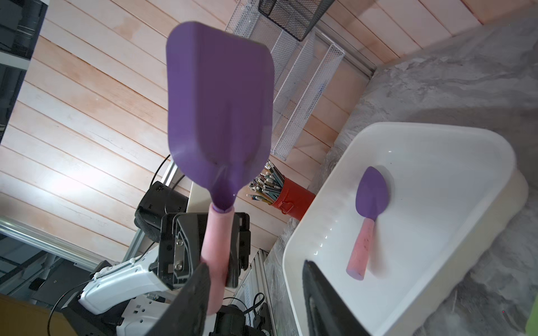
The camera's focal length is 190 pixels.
(1) If the photo were flipped upside down, which of the purple blade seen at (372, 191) or the pink handle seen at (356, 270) would end up nearer the top edge?
Solution: the pink handle
(2) A horizontal line sweeps down the photo from the top edge. Which of the purple blade or the pink handle does it touch first?
Solution: the purple blade
